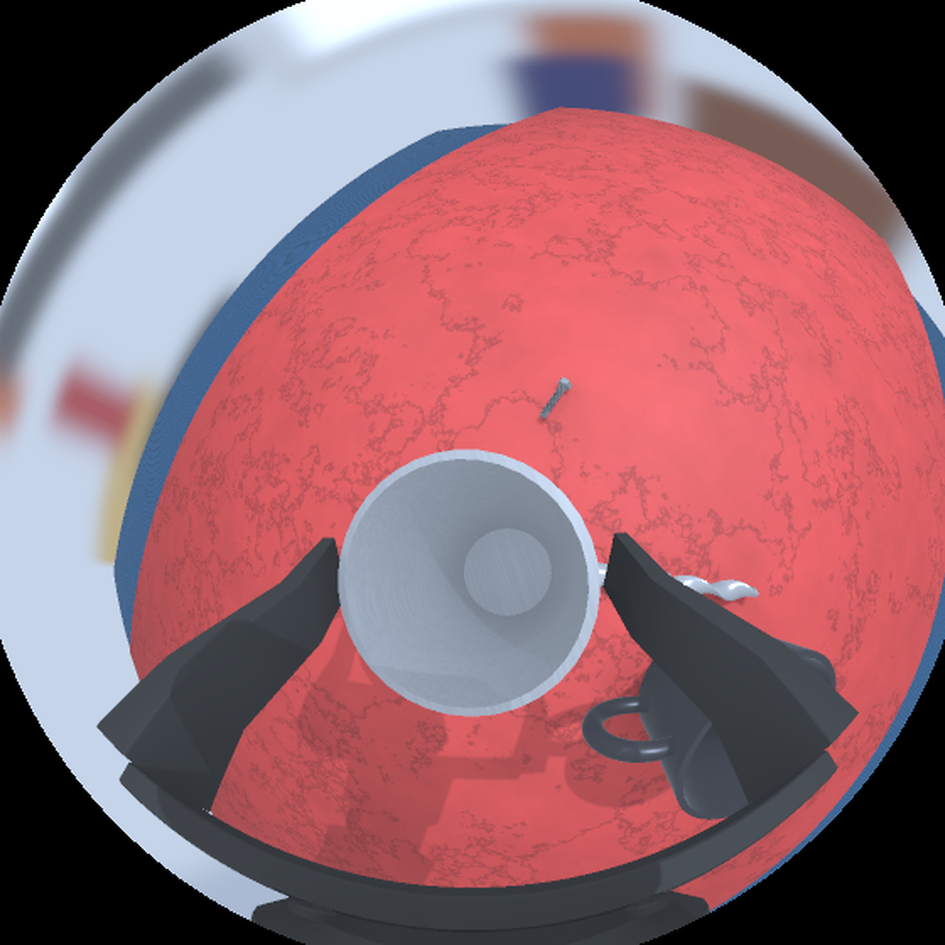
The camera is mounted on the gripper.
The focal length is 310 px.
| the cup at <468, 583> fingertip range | 7.6 centimeters |
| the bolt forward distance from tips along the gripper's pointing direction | 10.2 centimeters |
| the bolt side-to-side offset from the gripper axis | Right by 5.1 centimeters |
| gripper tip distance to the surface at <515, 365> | 15.1 centimeters |
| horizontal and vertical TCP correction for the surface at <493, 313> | Right by 1.6 centimeters, up by 11.6 centimeters |
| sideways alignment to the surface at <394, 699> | Left by 5.3 centimeters |
